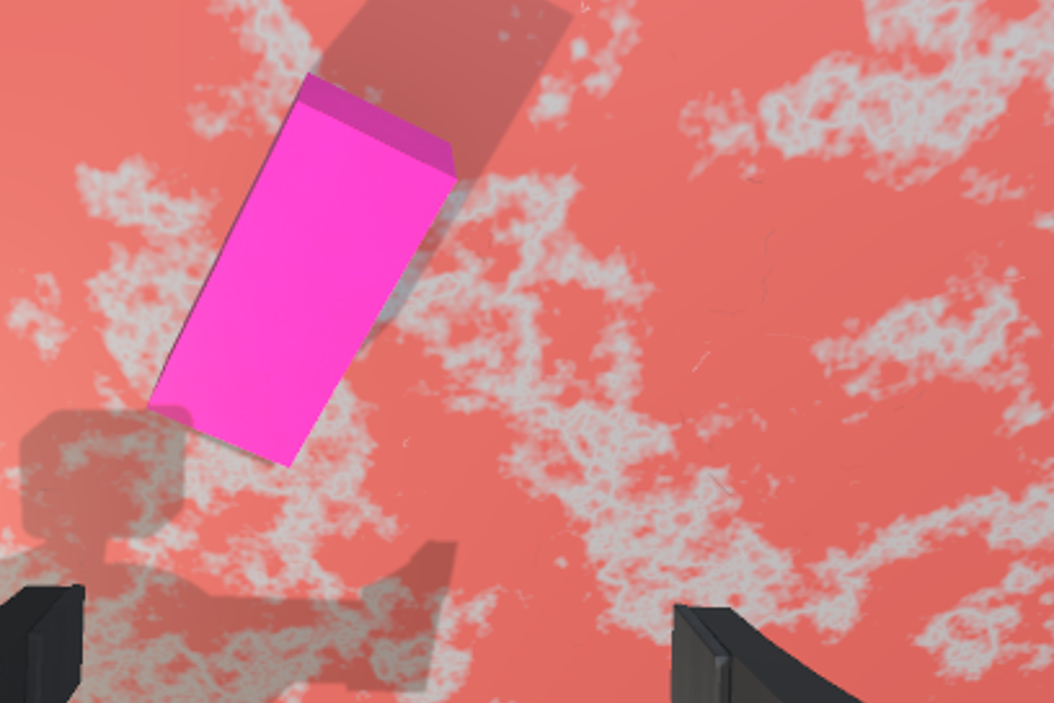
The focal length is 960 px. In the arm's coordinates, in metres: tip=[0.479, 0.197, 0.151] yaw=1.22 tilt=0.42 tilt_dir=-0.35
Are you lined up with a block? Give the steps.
Block: at (303, 270)
Going straight down, the gripper lands at: (384, 294)
Offset right in the picture ~ -0.018 m
Offset up in the picture ~ 0.018 m
Picture right, in the arm's axes = (cos(yaw), sin(yaw)) = (cos(1.22), sin(1.22)) = (0.344, 0.939)
Picture up, in the arm's axes = (-sin(yaw), cos(yaw)) = (-0.939, 0.344)
Move = offset right * picture right + offset up * picture up = -0.018 * (0.344, 0.939) + 0.018 * (-0.939, 0.344) = (-0.023, -0.011) m
Goal = tip + move = (0.479, 0.197) + (-0.023, -0.011) = (0.456, 0.186) m
Length of the move = sqrt((-0.023)**2 + (-0.011)**2) = 0.025 m
Lined up (within 0.02 m)? 0.025 >= 0.02, so no
